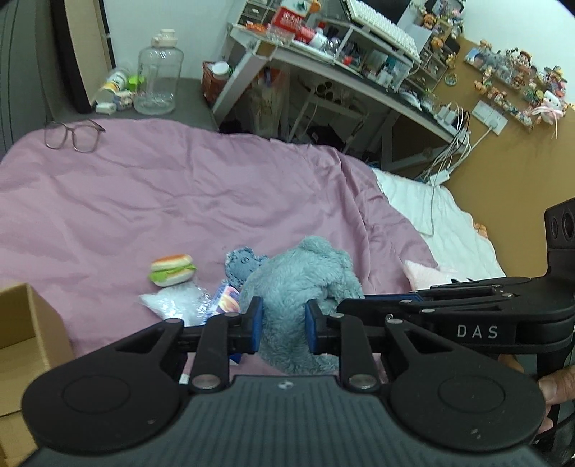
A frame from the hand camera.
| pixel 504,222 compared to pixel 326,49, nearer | pixel 326,49 |
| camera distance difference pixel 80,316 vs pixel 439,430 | 18.2cm |
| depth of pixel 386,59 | 92.9cm |
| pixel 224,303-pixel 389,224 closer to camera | pixel 224,303 |
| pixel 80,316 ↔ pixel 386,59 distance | 131.9cm |
